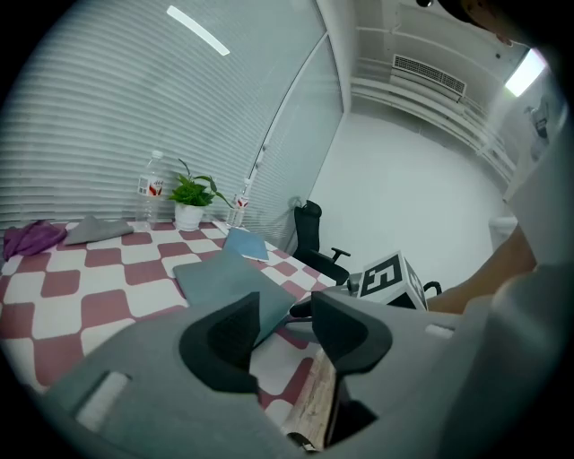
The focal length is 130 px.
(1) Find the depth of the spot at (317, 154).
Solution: 134.7 cm
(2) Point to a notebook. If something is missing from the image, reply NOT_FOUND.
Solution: (228, 278)
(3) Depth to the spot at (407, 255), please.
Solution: 134.4 cm
